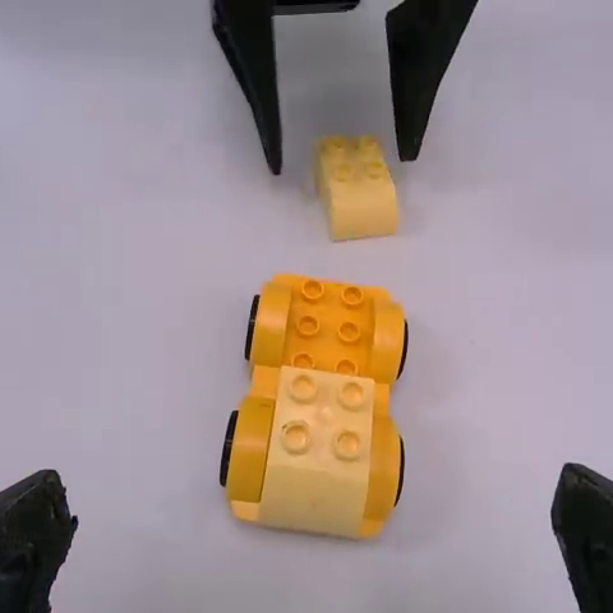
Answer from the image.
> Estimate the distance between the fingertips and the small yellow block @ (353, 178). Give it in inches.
6.7 in
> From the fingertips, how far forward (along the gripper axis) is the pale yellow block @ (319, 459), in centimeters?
4.9 cm
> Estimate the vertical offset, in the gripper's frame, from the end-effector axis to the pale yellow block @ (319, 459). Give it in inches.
down by 1.4 in
